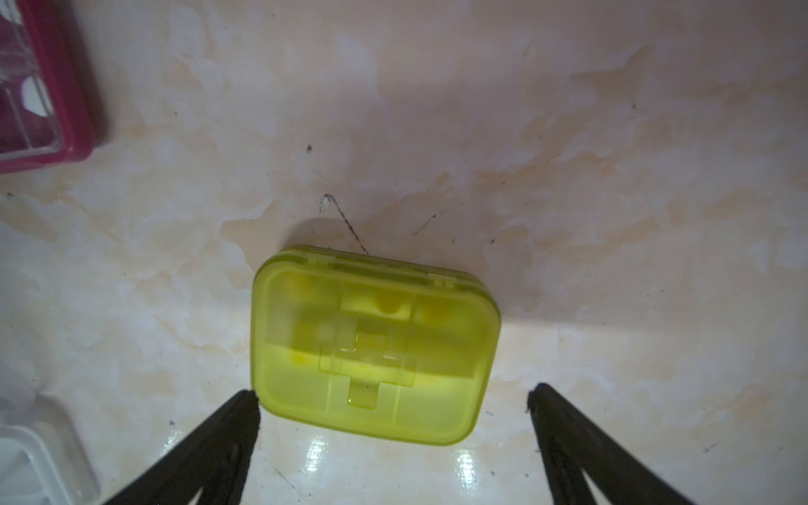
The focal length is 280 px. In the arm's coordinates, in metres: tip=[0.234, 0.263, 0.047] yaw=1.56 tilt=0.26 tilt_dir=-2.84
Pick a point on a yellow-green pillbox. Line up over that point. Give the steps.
Yellow-green pillbox: pixel (376, 346)
Spot straight below the gripper: (402, 367)
Offset right in the picture: about -0.010 m
Offset up in the picture: about 0.009 m
Picture right, in the arm's axes = (cos(yaw), sin(yaw)) = (cos(1.56), sin(1.56)) = (0.011, 1.000)
Picture up, in the arm's axes = (-sin(yaw), cos(yaw)) = (-1.000, 0.011)
Move = offset right * picture right + offset up * picture up = -0.010 * (0.011, 1.000) + 0.009 * (-1.000, 0.011) = (-0.009, -0.010) m
Target = tip + move = (0.234, 0.263) + (-0.009, -0.010) = (0.225, 0.253) m
Distance to move = sqrt((-0.009)^2 + (-0.010)^2) = 0.013 m
Lined up to begin with (within 0.02 m)? 0.013 < 0.02, so yes
